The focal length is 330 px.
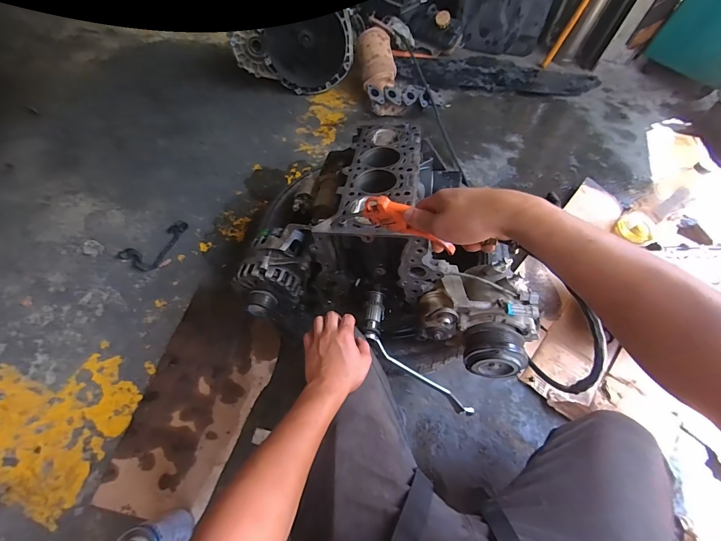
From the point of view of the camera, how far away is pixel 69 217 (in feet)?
3.24

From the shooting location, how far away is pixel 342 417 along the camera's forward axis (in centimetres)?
46.2

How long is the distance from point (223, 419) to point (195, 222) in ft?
1.89

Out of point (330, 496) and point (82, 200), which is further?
point (82, 200)

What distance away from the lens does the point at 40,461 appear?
2.279 feet

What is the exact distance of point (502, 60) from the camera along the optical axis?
1621 millimetres

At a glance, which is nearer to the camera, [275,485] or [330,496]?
[275,485]

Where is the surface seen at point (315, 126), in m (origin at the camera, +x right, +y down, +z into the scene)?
(-0.171, -0.555, 1.276)

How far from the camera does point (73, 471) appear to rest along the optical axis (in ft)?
2.25

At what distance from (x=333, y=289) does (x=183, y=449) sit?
477 millimetres

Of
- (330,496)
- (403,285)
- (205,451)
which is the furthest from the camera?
(205,451)

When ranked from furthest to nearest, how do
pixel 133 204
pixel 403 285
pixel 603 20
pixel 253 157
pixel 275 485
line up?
pixel 603 20
pixel 253 157
pixel 133 204
pixel 403 285
pixel 275 485

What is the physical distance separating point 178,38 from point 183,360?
1.58 metres

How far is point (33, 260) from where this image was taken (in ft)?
2.99

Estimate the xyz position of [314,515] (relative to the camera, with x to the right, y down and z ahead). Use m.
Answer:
(-0.057, 0.302, 0.409)

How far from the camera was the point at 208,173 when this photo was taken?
111.2 cm

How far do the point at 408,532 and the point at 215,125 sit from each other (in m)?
1.37

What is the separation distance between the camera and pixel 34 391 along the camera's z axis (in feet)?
2.50

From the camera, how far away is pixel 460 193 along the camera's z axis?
1.150 ft

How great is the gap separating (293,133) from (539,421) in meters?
1.19

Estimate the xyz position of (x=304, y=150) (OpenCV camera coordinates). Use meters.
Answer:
(-0.202, -0.435, 1.199)

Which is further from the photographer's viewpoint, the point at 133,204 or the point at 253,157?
the point at 253,157

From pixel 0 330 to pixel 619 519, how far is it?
129.4 centimetres
